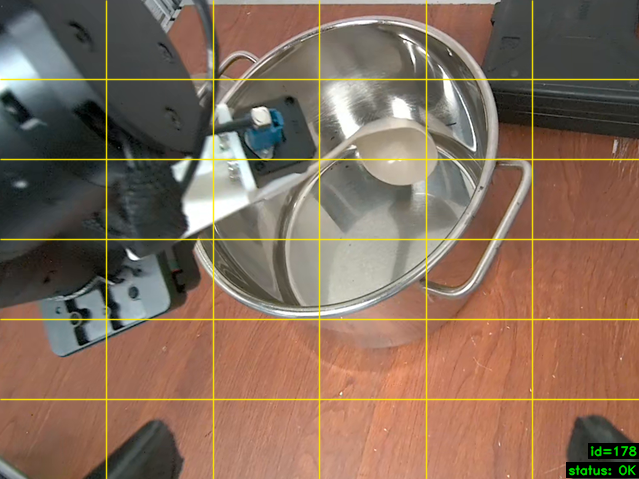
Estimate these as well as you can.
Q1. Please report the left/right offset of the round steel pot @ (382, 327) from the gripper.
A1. Right: 2 millimetres.

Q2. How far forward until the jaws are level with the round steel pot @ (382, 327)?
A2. 199 millimetres.

